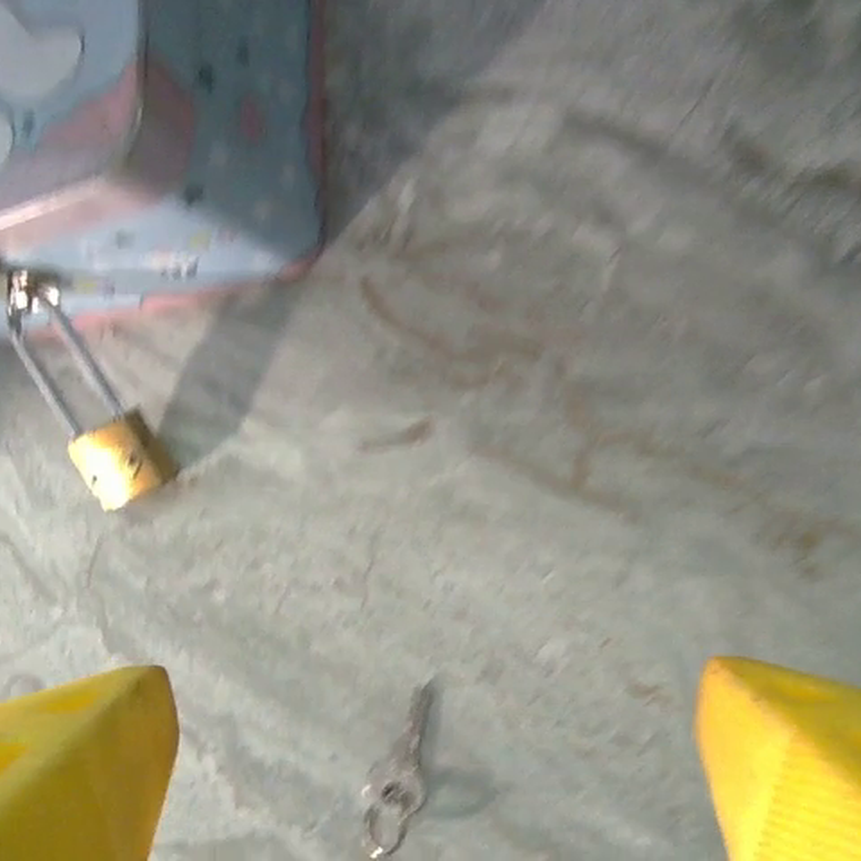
**If every pixel's x is replaced by the image width minus x, which side of the padlock does the key at pixel column 397, row 784 land on, right or left?**
Left.

**To carry something from the padlock over to the key at pixel column 397, row 784, which direction in the camera image does the arm travel, right or left?**
Right.

